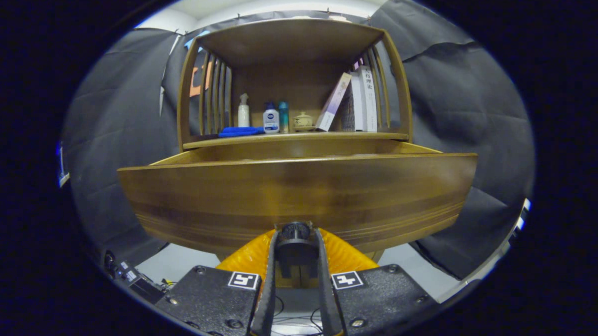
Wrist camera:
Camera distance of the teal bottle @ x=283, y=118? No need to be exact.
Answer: 60 centimeters.
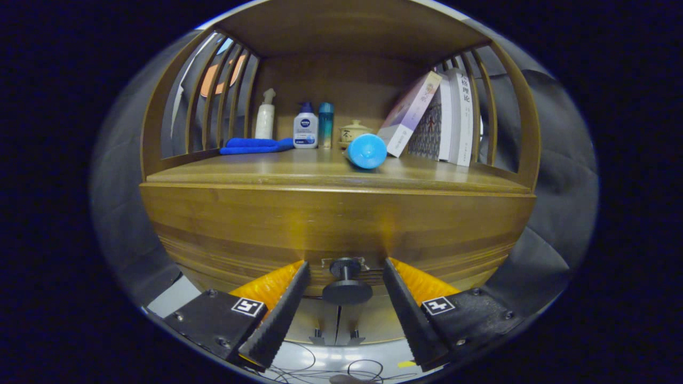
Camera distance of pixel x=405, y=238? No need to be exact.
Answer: 13 centimeters.
